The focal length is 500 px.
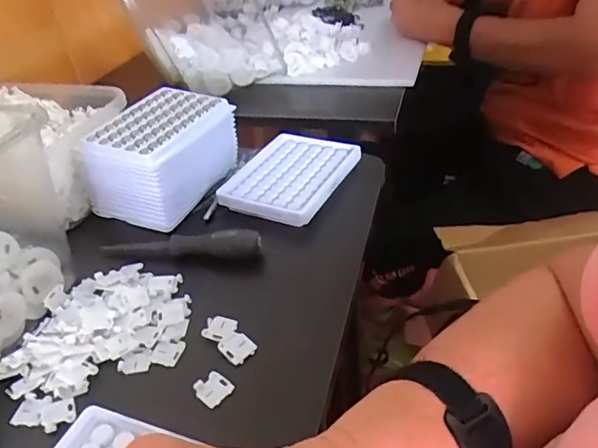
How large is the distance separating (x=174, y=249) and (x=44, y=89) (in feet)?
0.93

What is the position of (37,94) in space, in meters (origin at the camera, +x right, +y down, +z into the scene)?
(-0.296, -0.146, 0.569)

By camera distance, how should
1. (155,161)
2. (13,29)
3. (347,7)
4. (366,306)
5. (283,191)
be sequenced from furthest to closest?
1. (366,306)
2. (347,7)
3. (13,29)
4. (283,191)
5. (155,161)

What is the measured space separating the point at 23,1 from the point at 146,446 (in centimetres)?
73.9

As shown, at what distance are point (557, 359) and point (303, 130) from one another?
0.45 m

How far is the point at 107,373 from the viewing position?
343mm

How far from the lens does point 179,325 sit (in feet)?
1.23

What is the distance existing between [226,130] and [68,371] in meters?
0.27

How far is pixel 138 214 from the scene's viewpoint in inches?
18.54

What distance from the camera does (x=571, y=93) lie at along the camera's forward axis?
737 millimetres

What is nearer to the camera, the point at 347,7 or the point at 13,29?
the point at 13,29

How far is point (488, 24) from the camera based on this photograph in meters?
0.70

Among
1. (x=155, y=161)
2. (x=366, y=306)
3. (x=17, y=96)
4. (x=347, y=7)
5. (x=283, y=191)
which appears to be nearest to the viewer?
(x=155, y=161)

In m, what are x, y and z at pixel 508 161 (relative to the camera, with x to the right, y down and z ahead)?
(0.327, -0.097, 0.786)

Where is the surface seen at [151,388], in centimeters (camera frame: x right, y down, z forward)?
(-9.7, 10.8, 33.1)

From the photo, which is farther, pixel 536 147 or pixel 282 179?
pixel 536 147

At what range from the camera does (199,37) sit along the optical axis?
78.3 centimetres

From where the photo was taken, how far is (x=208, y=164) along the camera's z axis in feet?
1.61

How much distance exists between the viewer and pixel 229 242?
42.2cm

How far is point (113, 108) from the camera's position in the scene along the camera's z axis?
514mm

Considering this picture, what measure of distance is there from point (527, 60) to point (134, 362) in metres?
0.66

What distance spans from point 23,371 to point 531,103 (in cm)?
75.6
